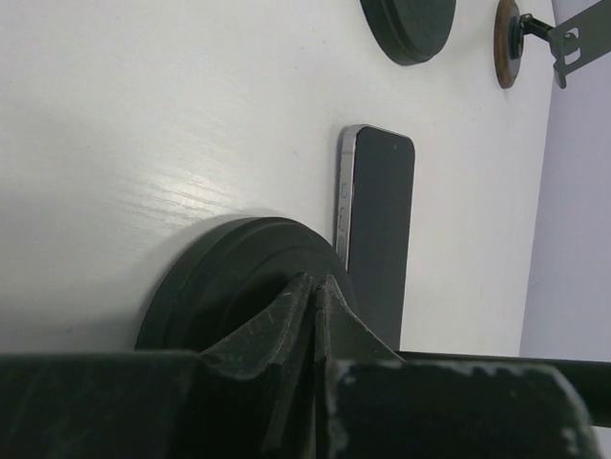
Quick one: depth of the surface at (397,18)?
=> 21.7cm.
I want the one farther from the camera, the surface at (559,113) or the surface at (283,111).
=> The surface at (559,113) is farther.
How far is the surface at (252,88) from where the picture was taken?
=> Estimated at 15.6cm.
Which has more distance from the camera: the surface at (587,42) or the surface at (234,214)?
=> The surface at (587,42).
